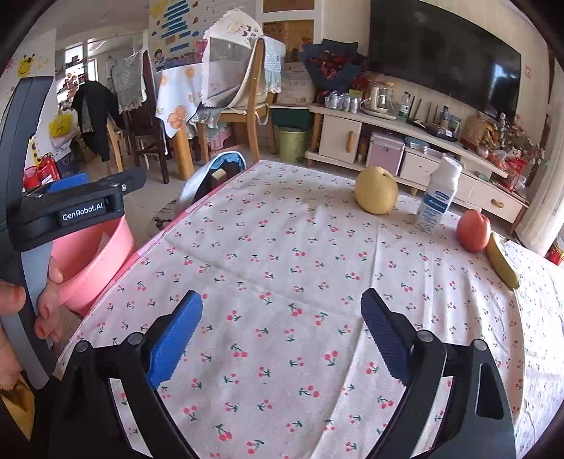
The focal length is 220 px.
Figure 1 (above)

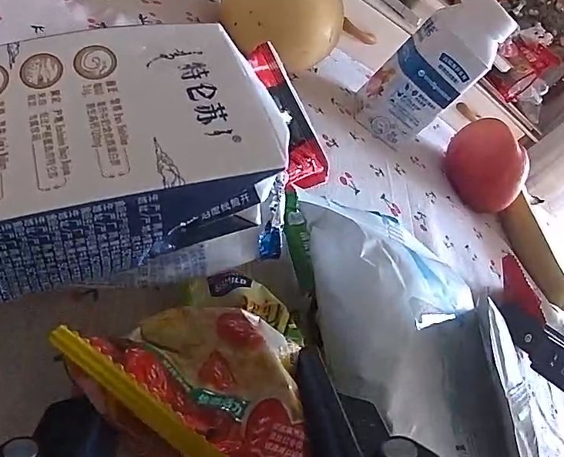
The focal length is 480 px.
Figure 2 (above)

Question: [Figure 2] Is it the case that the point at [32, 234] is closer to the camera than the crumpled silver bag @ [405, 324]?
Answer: Yes.

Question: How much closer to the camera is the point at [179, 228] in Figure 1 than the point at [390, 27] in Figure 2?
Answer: 39.1 inches.

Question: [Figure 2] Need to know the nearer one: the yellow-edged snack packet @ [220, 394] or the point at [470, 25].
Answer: The yellow-edged snack packet @ [220, 394].

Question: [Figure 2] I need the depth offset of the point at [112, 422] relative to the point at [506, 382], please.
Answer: Approx. -1.8 inches.

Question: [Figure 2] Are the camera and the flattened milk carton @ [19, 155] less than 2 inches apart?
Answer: No.

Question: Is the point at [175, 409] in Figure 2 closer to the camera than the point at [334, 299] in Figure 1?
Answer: Yes.

